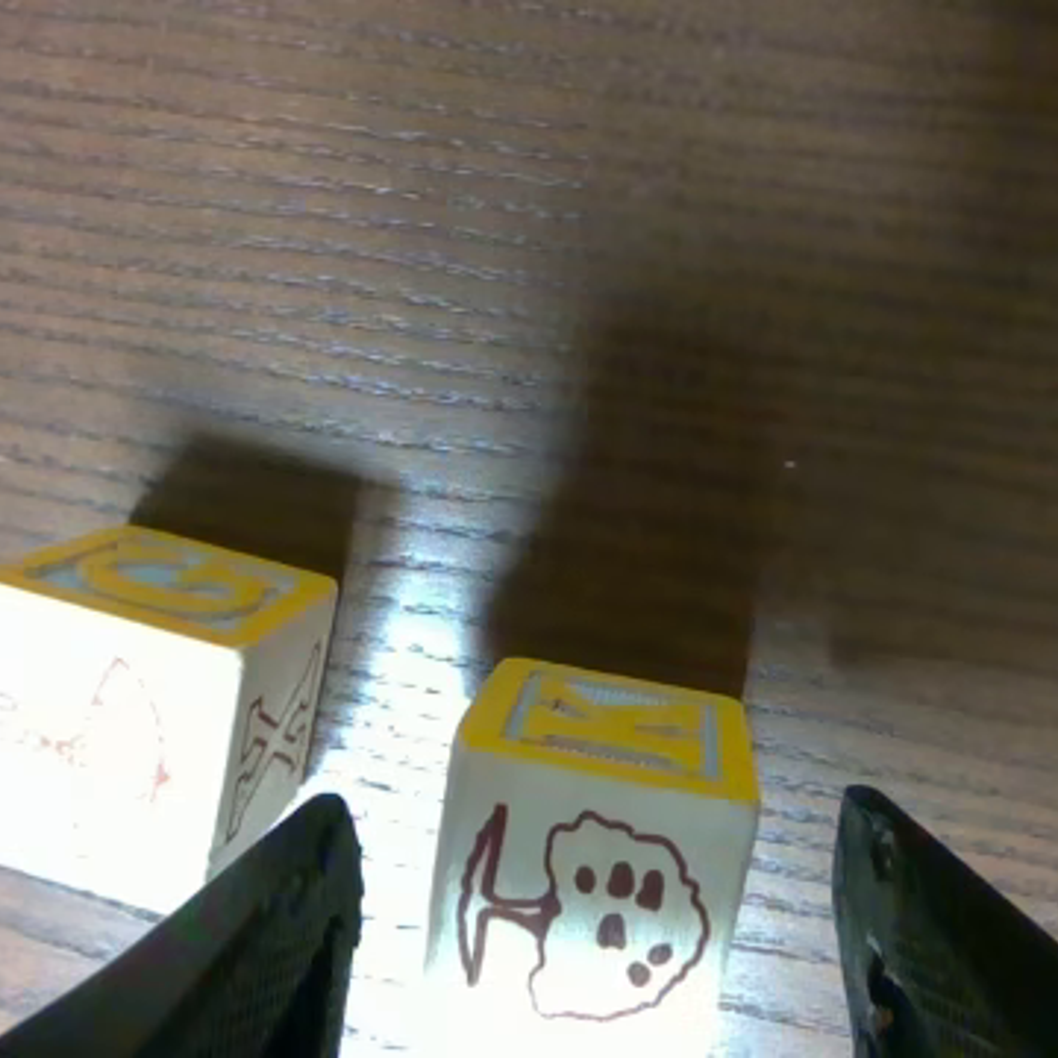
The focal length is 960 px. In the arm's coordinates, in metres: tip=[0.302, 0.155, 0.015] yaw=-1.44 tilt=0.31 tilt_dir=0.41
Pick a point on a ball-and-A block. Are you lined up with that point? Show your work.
Ball-and-A block: pixel (598, 833)
Where the gripper would land: (577, 875)
Offset right in the picture: about 0.003 m
Offset up in the picture: about 0.007 m
Picture right, in the arm's axes = (cos(yaw), sin(yaw)) = (cos(-1.44), sin(-1.44)) = (0.130, -0.991)
Picture up, in the arm's axes = (-sin(yaw), cos(yaw)) = (0.991, 0.130)
Move = offset right * picture right + offset up * picture up = 0.003 * (0.130, -0.991) + 0.007 * (0.991, 0.130) = (0.007, -0.002) m
Target = tip + move = (0.302, 0.155) + (0.007, -0.002) = (0.309, 0.153) m
Distance to move = sqrt(0.007^2 + (-0.002)^2) = 0.007 m
Lined up (within 0.02 m)? 0.007 < 0.02, so yes
